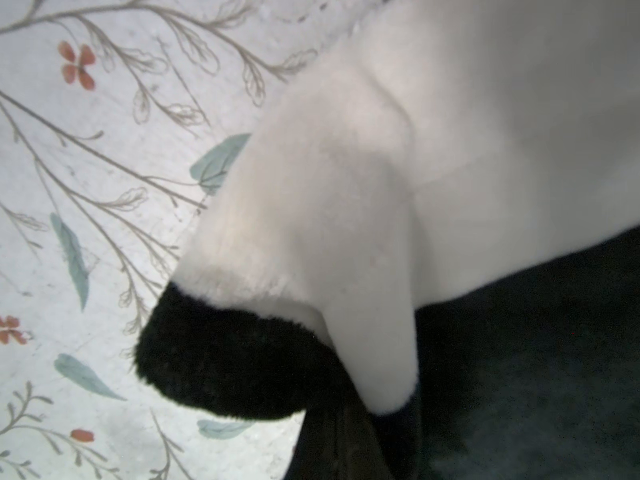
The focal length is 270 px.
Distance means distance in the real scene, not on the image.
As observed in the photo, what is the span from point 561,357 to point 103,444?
7.46 inches

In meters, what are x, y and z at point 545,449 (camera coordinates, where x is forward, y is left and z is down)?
(0.093, -0.081, 0.071)

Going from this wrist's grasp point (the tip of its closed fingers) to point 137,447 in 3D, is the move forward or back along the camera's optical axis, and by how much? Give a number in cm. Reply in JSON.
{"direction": "forward", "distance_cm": 3.1}

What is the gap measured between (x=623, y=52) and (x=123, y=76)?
0.436ft

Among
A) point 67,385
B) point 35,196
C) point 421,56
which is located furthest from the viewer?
point 67,385

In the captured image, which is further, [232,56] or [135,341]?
[135,341]

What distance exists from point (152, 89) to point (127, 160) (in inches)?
0.89

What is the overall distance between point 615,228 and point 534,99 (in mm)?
41

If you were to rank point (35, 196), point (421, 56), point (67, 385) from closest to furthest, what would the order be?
point (421, 56) → point (35, 196) → point (67, 385)

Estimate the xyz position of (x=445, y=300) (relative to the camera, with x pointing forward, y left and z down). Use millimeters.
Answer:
(83, -40, 18)

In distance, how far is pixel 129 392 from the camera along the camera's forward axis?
117 millimetres

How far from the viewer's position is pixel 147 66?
0.261 ft

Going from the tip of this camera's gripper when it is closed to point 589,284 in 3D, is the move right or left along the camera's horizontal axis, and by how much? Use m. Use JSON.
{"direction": "right", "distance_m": 0.076}

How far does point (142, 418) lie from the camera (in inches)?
4.74

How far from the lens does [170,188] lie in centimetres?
8.9

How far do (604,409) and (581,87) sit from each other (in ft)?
0.315

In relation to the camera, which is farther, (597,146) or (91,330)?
(91,330)

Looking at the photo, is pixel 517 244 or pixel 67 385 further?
pixel 67 385

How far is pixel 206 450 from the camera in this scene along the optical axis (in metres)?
0.122

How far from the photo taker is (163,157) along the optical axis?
8.7cm

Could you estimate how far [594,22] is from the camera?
6.2 centimetres

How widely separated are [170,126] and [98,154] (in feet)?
0.088

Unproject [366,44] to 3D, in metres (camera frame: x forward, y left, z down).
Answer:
(0.067, -0.012, -0.047)

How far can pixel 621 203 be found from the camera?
69mm

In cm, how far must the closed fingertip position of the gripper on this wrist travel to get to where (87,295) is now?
9.7

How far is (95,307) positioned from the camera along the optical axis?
0.106 meters

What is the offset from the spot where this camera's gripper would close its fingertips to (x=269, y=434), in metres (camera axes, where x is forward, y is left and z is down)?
(0.019, 0.025, 0.026)
